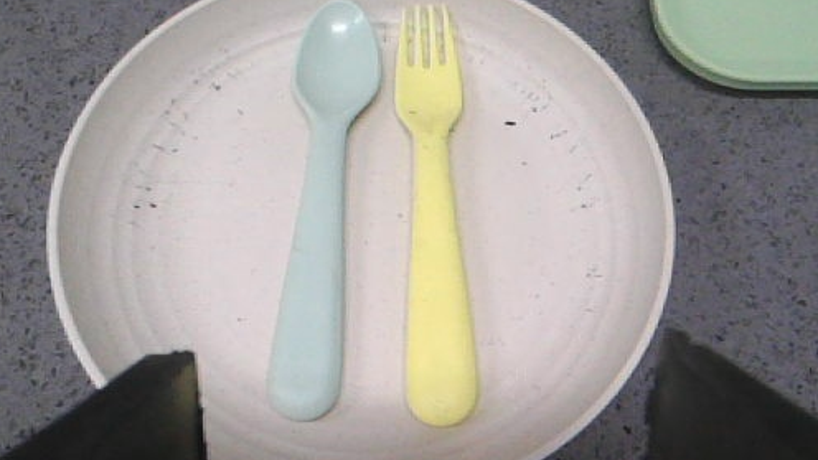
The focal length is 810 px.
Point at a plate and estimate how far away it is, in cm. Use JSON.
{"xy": [159, 200], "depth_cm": 28.0}
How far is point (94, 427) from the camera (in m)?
0.08
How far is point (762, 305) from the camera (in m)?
0.28
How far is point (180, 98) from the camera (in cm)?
29.5
